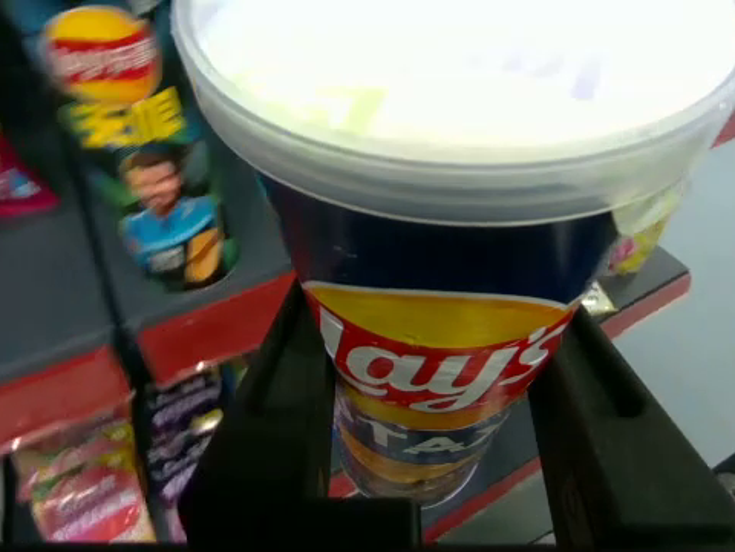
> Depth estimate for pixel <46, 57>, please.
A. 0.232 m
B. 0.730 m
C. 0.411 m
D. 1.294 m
A.
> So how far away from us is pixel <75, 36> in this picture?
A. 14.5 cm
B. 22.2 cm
B.
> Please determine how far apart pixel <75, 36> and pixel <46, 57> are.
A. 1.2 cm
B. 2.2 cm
B.
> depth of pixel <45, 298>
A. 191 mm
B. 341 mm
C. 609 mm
B.
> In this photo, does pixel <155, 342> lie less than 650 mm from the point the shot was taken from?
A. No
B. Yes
B.
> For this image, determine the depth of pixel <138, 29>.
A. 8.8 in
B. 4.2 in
A.
